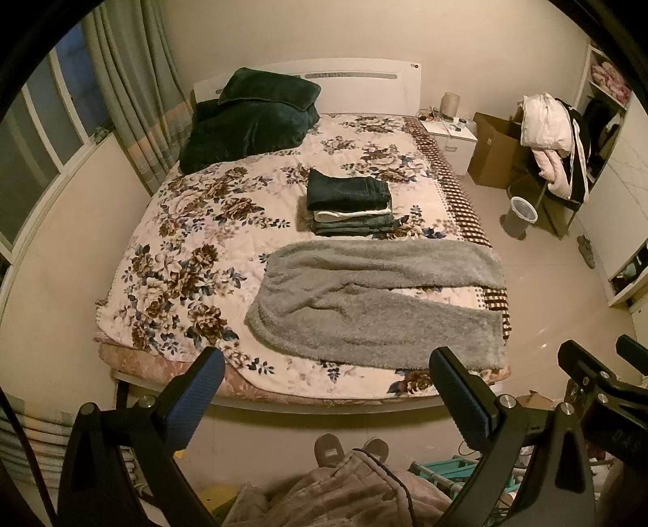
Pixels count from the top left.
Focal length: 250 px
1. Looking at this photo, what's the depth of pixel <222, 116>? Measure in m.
Roughly 1.251 meters
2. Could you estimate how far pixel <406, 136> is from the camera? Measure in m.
Roughly 1.384 meters
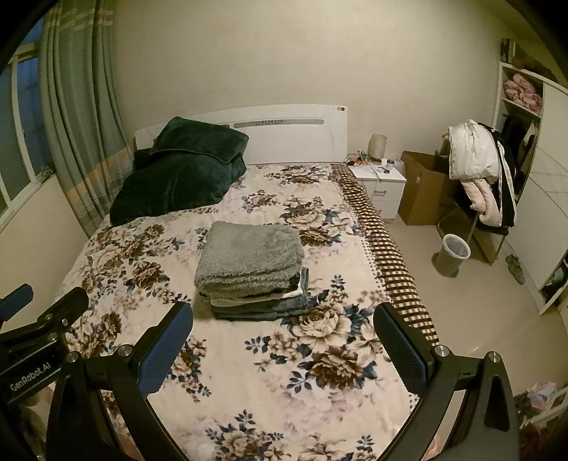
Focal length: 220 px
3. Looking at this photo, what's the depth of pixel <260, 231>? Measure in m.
Roughly 0.667 meters
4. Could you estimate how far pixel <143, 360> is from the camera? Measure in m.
Roughly 0.066 meters
